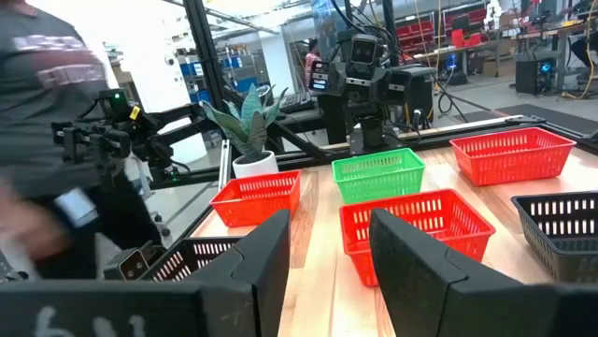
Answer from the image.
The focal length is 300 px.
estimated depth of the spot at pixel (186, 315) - 3.4 centimeters.
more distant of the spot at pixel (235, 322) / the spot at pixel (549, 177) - The spot at pixel (549, 177).
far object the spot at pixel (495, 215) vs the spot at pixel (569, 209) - The spot at pixel (495, 215).
